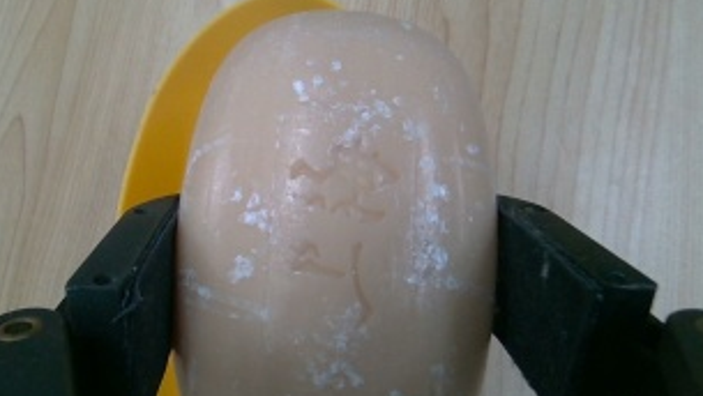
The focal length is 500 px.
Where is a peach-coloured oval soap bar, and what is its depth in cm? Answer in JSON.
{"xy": [337, 238], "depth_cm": 7.5}
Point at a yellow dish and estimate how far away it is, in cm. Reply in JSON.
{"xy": [160, 148], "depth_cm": 13.6}
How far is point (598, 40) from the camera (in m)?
0.188
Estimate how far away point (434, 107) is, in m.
0.082
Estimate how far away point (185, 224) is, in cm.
8.5
